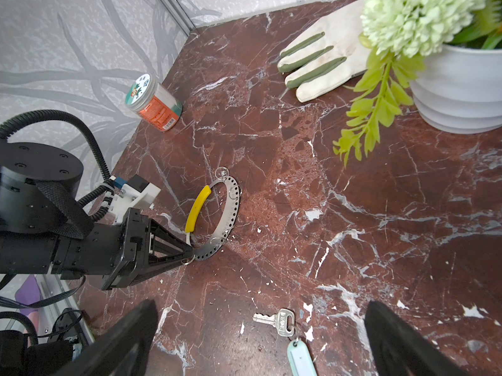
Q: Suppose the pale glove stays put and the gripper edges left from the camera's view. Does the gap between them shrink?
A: No.
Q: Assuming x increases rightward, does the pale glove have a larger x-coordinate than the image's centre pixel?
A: Yes.
